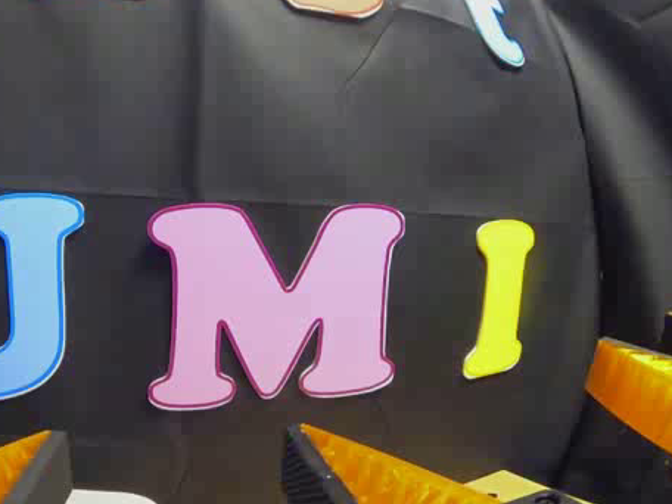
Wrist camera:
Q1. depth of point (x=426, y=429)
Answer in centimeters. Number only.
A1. 73.4

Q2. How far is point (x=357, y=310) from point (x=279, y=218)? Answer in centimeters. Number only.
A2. 18.2

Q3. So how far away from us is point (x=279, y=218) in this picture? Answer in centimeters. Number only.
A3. 60.8

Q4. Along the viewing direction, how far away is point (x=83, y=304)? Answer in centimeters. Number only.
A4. 51.3

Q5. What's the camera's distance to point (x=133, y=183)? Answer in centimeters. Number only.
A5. 53.1

